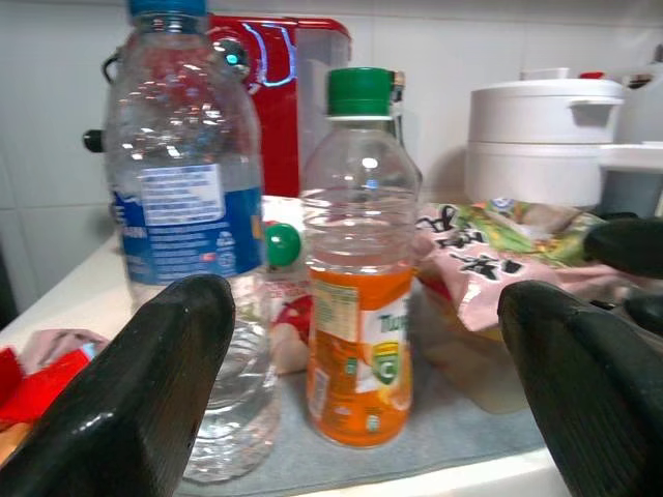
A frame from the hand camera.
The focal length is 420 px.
<question>Tell me: the orange juice bottle at (359, 268) or the grey mat at (414, 440), which is nearer the camera?</question>
<answer>The nearer one is the orange juice bottle.</answer>
<question>Depth estimate for the point at (505, 169), please.</question>
<answer>Estimated at 0.552 metres.</answer>
<question>What is the distance between the camera and the point at (191, 436)?</question>
<answer>Looks like 0.079 metres.</answer>
